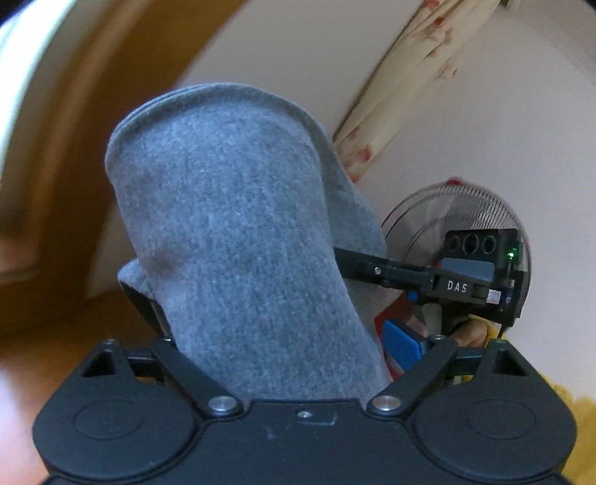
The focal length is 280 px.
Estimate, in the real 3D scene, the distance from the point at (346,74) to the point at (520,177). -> about 56.1 cm
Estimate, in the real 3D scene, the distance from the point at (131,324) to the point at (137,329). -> about 1.5 cm
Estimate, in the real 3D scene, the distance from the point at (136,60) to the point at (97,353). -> about 27.9 cm
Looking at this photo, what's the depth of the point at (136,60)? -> about 18.8 cm
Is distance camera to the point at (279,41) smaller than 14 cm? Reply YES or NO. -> NO
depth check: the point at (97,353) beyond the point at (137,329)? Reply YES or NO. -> NO
